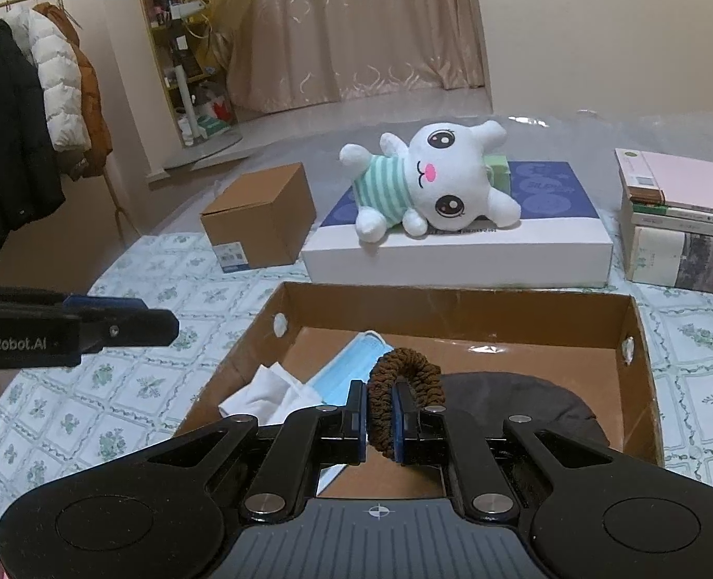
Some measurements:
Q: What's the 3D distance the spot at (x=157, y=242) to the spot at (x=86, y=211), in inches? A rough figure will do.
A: about 36 inches
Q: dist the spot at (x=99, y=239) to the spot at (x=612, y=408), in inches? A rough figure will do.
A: about 69 inches
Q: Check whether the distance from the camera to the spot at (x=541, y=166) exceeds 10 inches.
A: yep
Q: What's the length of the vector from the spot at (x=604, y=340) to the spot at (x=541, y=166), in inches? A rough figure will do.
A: about 13 inches
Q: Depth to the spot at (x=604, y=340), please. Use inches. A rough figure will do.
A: about 12 inches
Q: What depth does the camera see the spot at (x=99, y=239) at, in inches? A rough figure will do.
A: about 54 inches
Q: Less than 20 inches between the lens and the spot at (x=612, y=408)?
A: yep
